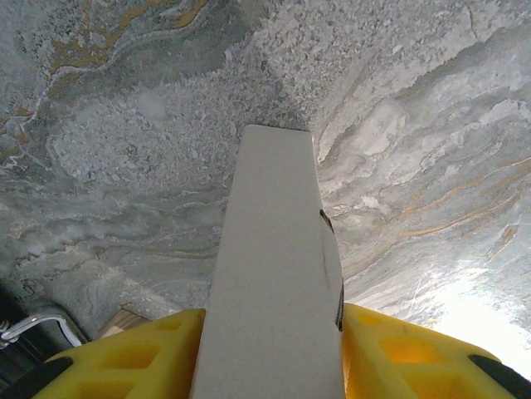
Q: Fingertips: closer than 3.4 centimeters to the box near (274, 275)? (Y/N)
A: Y
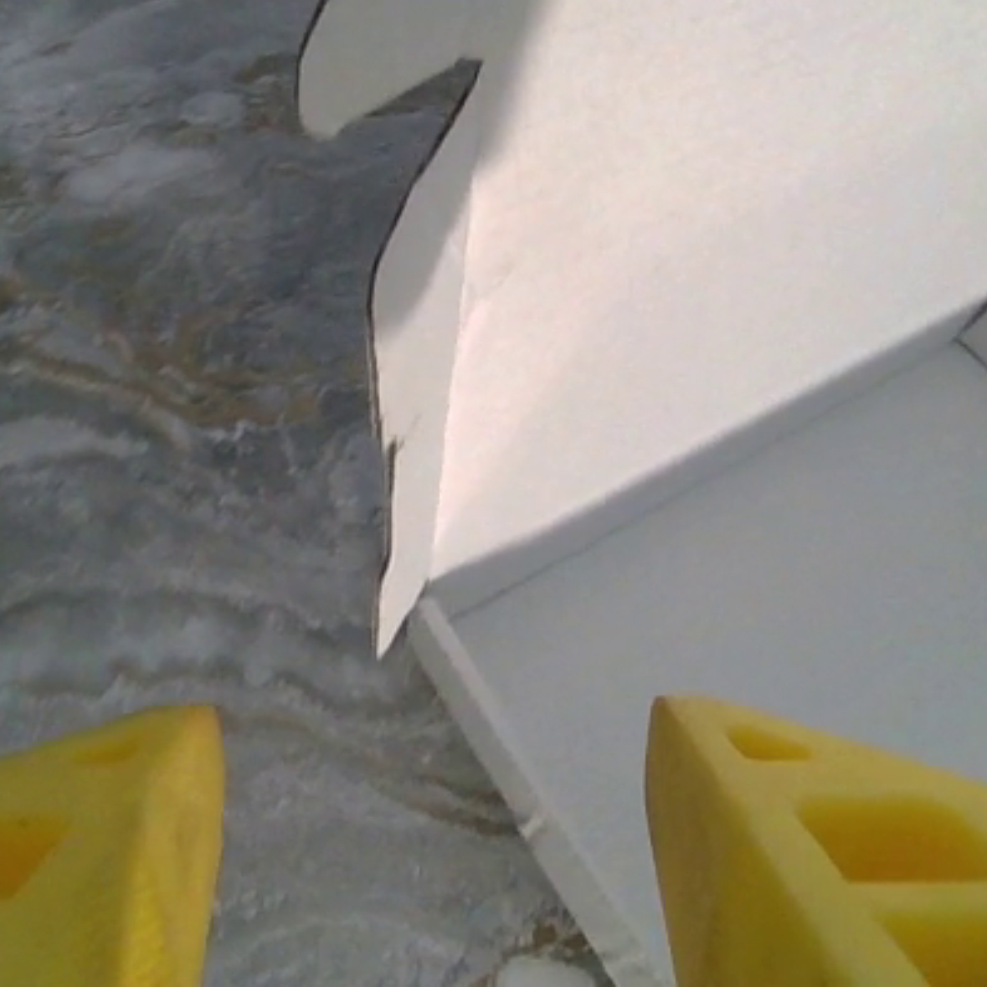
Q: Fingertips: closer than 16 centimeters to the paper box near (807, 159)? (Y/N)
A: Y
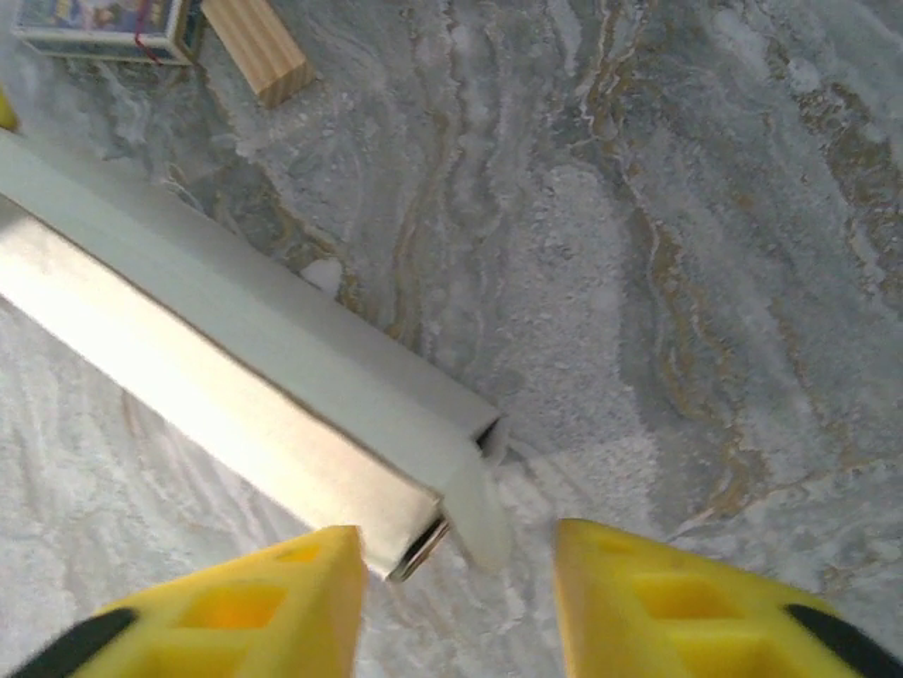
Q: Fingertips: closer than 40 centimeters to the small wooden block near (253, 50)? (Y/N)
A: Y
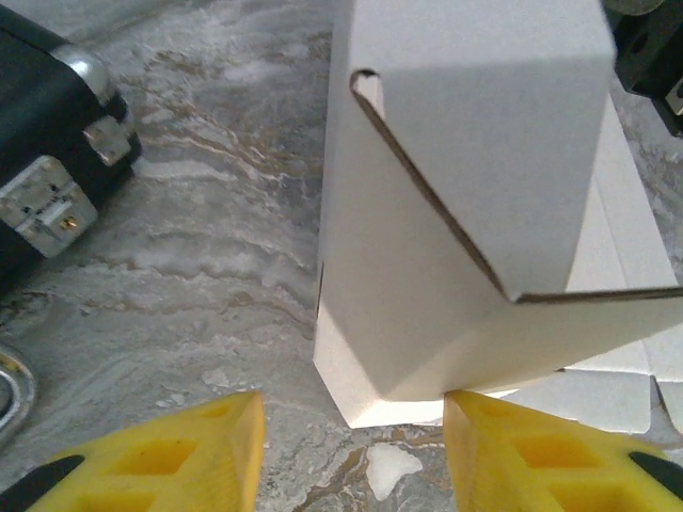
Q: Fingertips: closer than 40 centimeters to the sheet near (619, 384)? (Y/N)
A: Y
